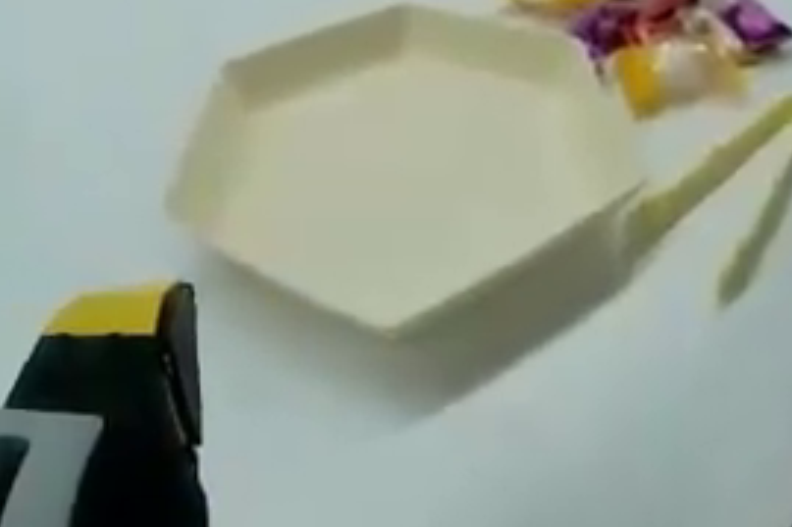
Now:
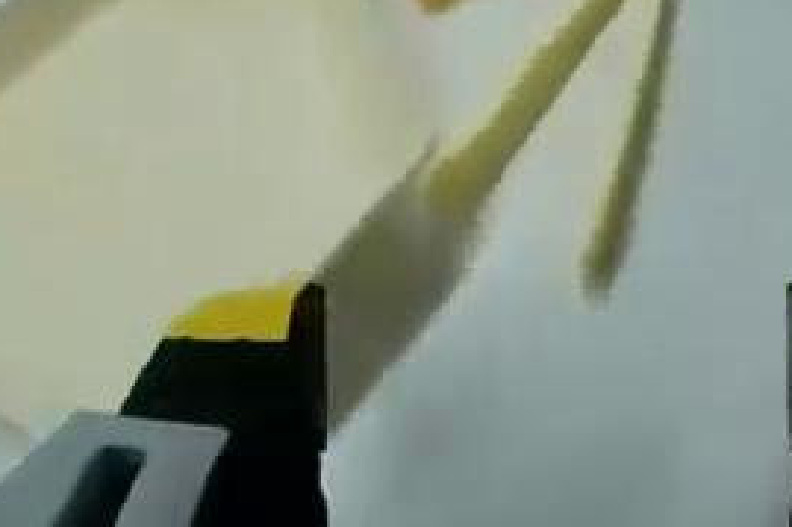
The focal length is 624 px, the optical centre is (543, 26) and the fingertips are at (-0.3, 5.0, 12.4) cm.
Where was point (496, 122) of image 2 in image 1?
[679, 187]
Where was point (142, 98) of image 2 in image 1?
[417, 128]
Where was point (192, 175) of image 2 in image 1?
[454, 184]
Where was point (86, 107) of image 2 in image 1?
[368, 125]
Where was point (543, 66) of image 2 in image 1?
[714, 161]
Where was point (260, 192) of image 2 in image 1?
[506, 202]
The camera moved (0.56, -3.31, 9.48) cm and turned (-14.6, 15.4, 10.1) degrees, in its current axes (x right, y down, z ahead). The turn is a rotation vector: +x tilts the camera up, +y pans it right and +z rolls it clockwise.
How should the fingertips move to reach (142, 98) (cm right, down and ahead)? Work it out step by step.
In image 1: (417, 128)
Lens distortion: too large to triangulate
Estimated depth ≈ 19.7 cm
Right of the camera ≈ -15.0 cm
Down from the camera ≈ 2.7 cm
From the fingertips = (right, down, depth) − fingertips = (-15.0, 2.7, 19.7) − (-0.3, 5.0, 12.4) = (-14.7, -2.3, 7.3) cm
Between the fingers? no
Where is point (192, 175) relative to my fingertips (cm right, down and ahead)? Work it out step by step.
In image 1: (454, 184)
Lens distortion: too large to triangulate
Estimated depth ≈ 17.7 cm
Right of the camera ≈ -11.5 cm
Down from the camera ≈ 4.9 cm
From the fingertips = (right, down, depth) − fingertips = (-11.5, 4.9, 17.7) − (-0.3, 5.0, 12.4) = (-11.2, -0.1, 5.3) cm
Between the fingers? no
